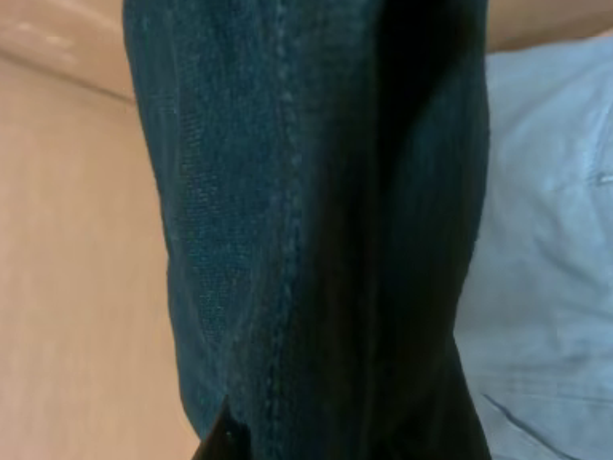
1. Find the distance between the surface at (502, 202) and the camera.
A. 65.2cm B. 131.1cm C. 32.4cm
C
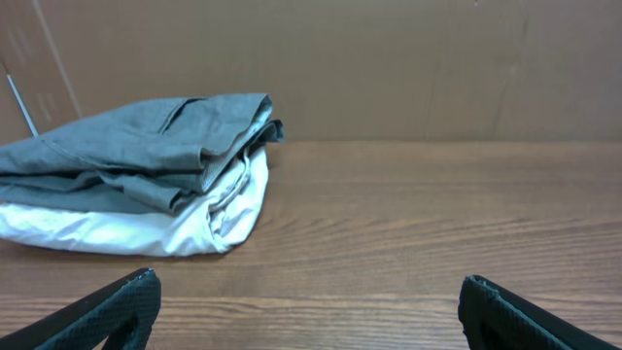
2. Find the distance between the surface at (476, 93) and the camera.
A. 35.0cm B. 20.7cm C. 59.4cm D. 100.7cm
C
